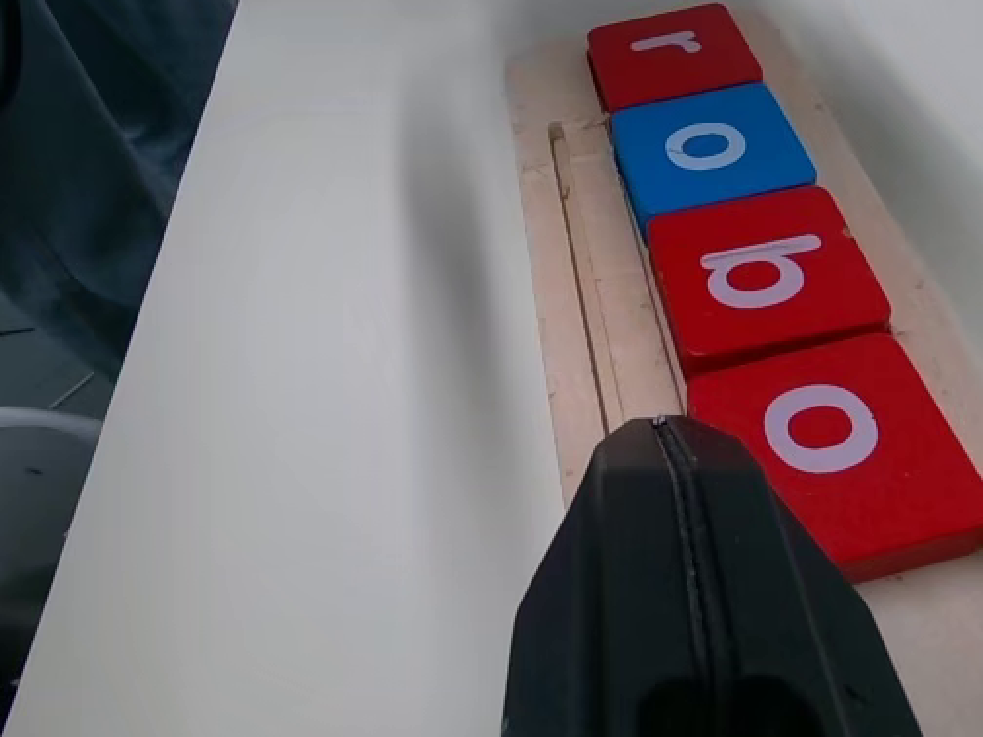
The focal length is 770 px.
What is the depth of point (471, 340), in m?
0.14
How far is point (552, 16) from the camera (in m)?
0.20
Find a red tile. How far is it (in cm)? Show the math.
Pixel: (847, 431)
Endpoints: (773, 358), (962, 554)
Size in pixels = √((962 - 773)² + (554 - 358)²) = 272 px
Actual size ≈ 3.5 cm
Depth = focal length · actual size / size in pixels = 770 · 3.5 / 272 = 9.9 cm
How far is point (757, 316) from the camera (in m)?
0.11
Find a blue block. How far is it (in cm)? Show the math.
Pixel: (712, 147)
Endpoints: (622, 175), (788, 126)
Size in pixels = √((788 - 622)² + (175 - 126)²) = 173 px
Actual size ≈ 3.2 cm
Depth = focal length · actual size / size in pixels = 770 · 3.2 / 173 = 14.2 cm
